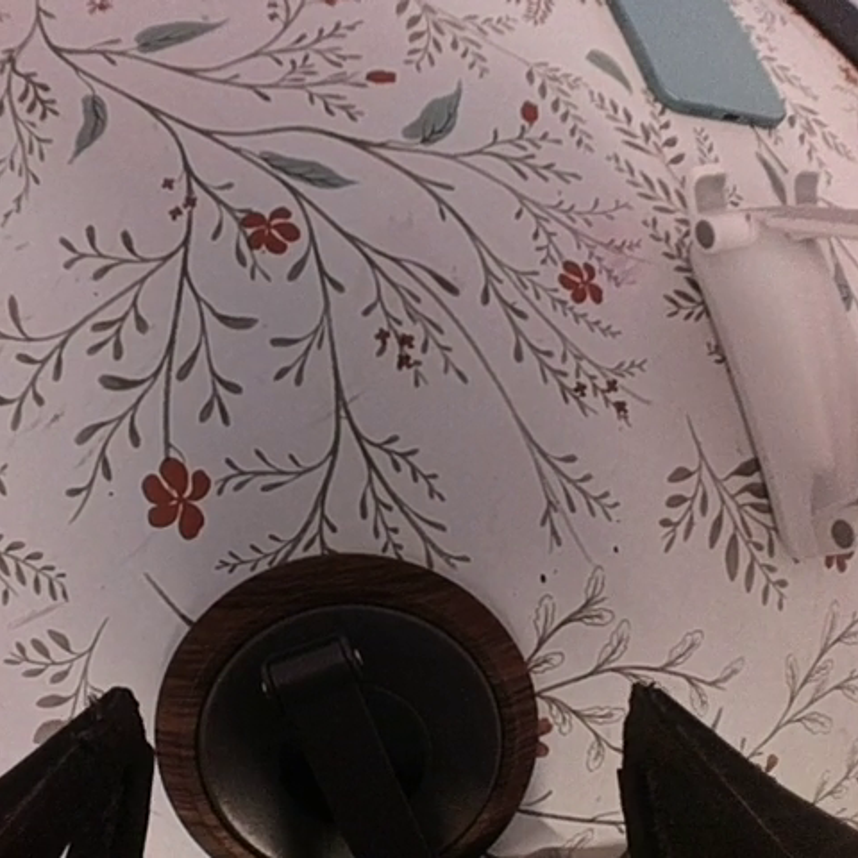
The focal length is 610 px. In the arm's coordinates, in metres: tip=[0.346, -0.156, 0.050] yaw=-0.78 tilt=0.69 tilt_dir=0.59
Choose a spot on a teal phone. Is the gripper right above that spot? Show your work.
Teal phone: pixel (694, 54)
Where the gripper would land: (368, 700)
Gap right in the picture ~ 0.133 m
Gap up in the picture ~ 0.218 m
Picture right, in the arm's axes = (cos(yaw), sin(yaw)) = (cos(-0.78), sin(-0.78)) = (0.711, -0.703)
Picture up, in the arm's axes = (-sin(yaw), cos(yaw)) = (0.703, 0.711)
Move = gap right * picture right + gap up * picture up = 0.133 * (0.711, -0.703) + 0.218 * (0.703, 0.711) = (0.248, 0.061) m
Goal = tip + move = (0.346, -0.156) + (0.248, 0.061) = (0.594, -0.095) m
Distance to move = sqrt(0.248**2 + 0.061**2) = 0.255 m
Lined up (within 0.02 m)? 0.255 >= 0.02, so no
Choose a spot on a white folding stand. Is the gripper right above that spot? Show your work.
White folding stand: pixel (819, 378)
Where the gripper would land: (368, 700)
Gap right in the picture ~ 0.155 m
Gap up in the picture ~ 0.082 m
Picture right, in the arm's axes = (cos(yaw), sin(yaw)) = (cos(-0.78), sin(-0.78)) = (0.711, -0.703)
Picture up, in the arm's axes = (-sin(yaw), cos(yaw)) = (0.703, 0.711)
Move = gap right * picture right + gap up * picture up = 0.155 * (0.711, -0.703) + 0.082 * (0.703, 0.711) = (0.168, -0.051) m
Goal = tip + move = (0.346, -0.156) + (0.168, -0.051) = (0.514, -0.207) m
Distance to move = sqrt(0.168**2 + (-0.051)**2) = 0.176 m
Lined up (within 0.02 m)? 0.176 >= 0.02, so no
